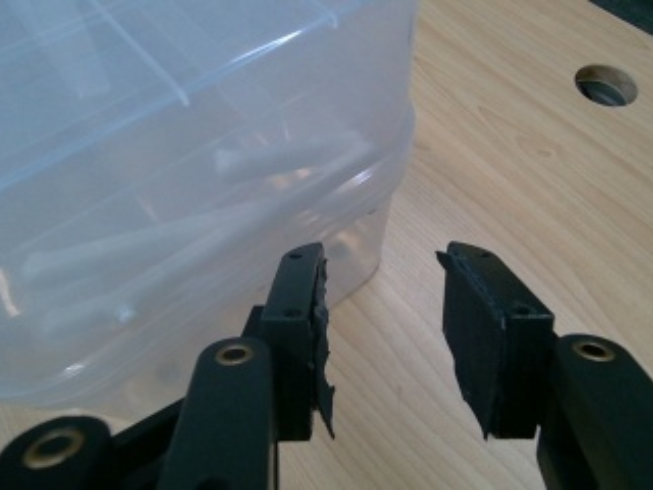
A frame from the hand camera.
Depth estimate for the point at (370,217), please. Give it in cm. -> 21.5 cm
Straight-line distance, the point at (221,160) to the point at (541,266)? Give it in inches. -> 8.6 in
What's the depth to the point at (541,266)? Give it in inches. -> 10.6 in
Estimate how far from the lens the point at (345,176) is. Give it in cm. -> 16.8 cm
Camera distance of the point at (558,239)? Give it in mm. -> 279 mm
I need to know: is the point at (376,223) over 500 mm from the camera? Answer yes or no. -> No
